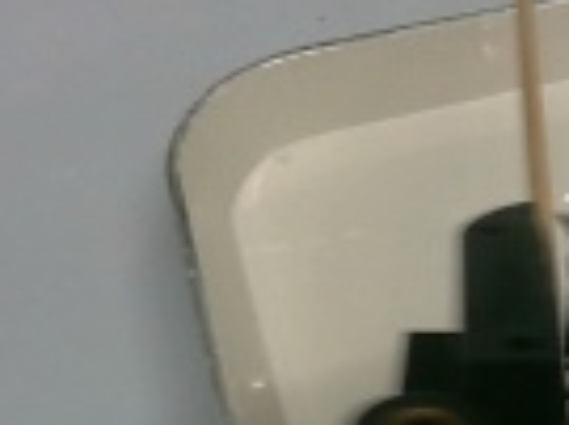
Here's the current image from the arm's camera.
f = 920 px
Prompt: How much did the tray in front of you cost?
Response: I can't tell its price from the photo.

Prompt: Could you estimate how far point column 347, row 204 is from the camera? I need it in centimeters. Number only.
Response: 18.4

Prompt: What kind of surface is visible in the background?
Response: A plain bluish-grey surface

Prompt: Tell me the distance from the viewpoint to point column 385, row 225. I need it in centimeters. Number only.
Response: 17.9

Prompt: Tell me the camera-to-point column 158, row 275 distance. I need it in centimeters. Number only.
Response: 18.0

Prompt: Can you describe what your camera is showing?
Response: A blurry close-up shows the rounded corner of a shallow cream tray, with a thin wooden stick and a dark gripper-like part at the right.

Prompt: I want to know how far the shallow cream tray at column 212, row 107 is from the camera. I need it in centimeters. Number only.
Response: 18.2

